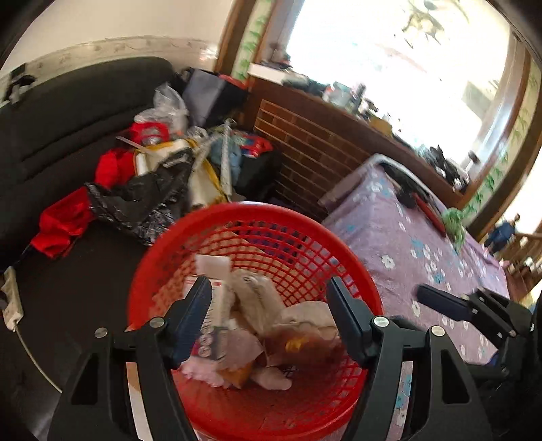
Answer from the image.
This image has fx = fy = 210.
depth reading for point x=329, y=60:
31.0 inches
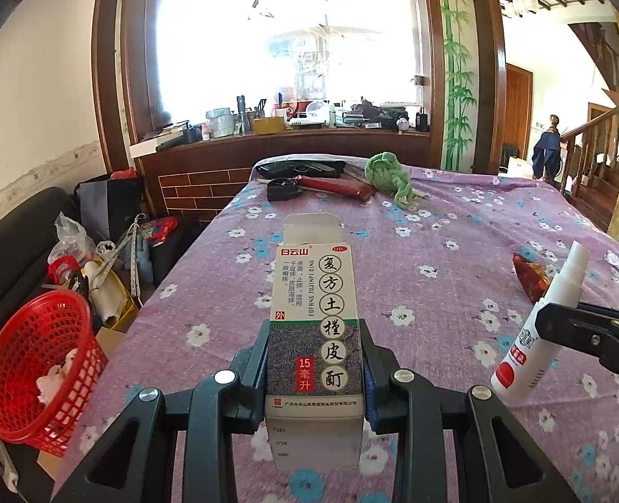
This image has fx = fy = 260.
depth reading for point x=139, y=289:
25.6 inches
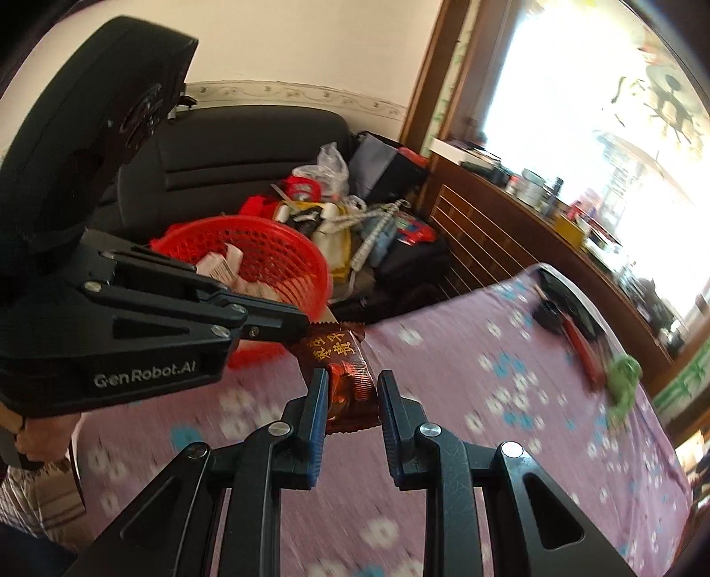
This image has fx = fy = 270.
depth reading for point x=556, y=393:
10.8 inches
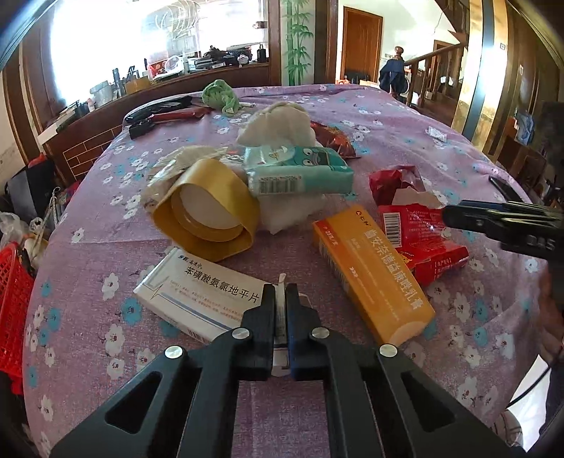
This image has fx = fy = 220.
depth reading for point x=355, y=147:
11.7 inches
